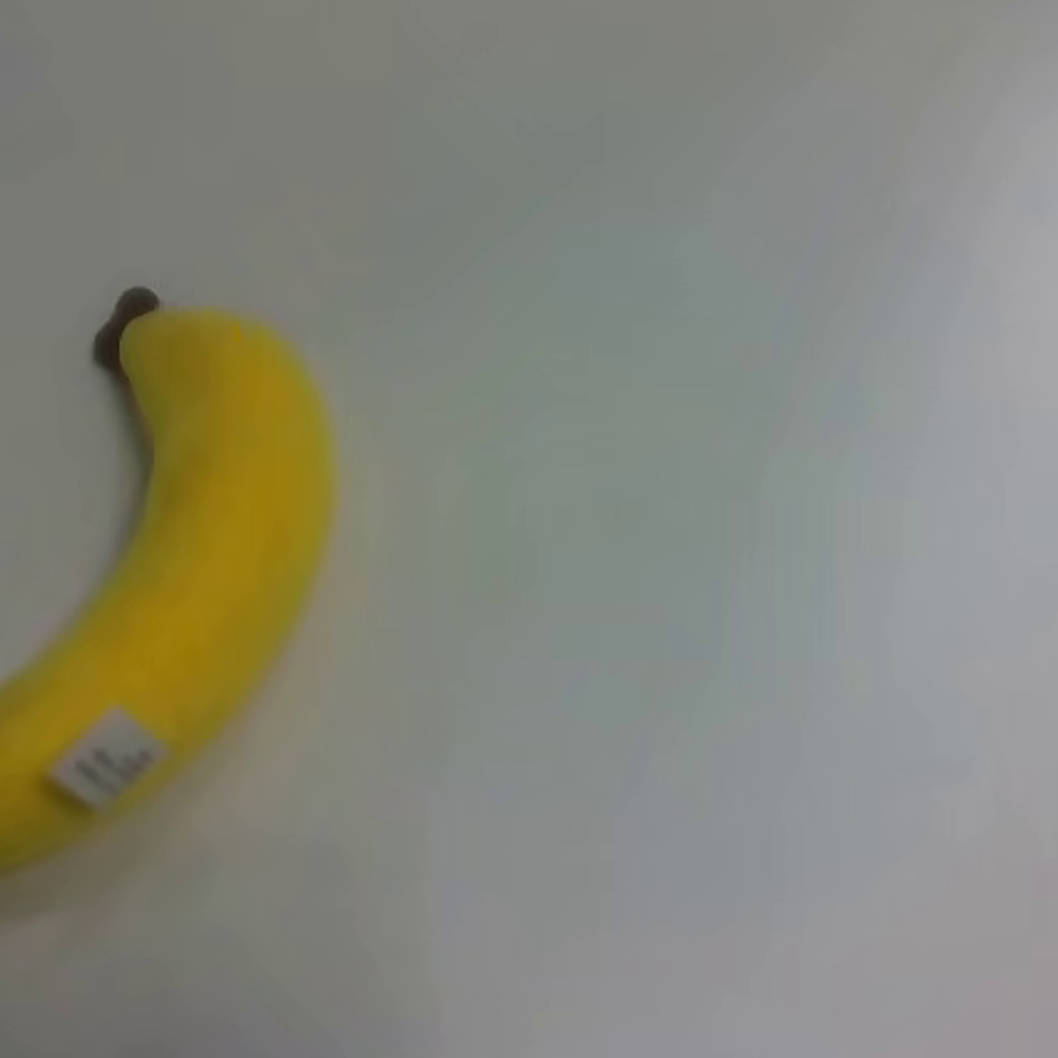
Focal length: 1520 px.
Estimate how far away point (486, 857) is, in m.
0.379
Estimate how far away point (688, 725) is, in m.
0.400
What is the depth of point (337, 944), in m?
0.366
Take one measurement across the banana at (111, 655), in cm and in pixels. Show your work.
Real size: about 16.0 cm
Edge pixels: (11, 867), (267, 329)
Apparent size = sqrt((267 - 11)^2 + (867 - 329)^2) = 596 px
